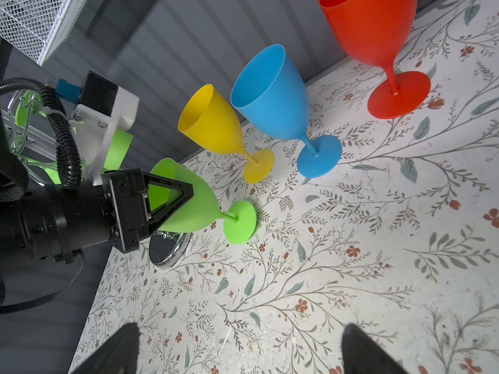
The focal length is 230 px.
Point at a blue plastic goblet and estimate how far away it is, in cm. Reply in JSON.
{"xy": [269, 94], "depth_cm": 25.1}
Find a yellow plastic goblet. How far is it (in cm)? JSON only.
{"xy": [209, 123], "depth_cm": 34.5}
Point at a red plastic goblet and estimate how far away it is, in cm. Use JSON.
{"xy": [371, 25], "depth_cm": 23.0}
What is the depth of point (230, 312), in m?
0.366
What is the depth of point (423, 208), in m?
0.254
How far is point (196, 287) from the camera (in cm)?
44.0
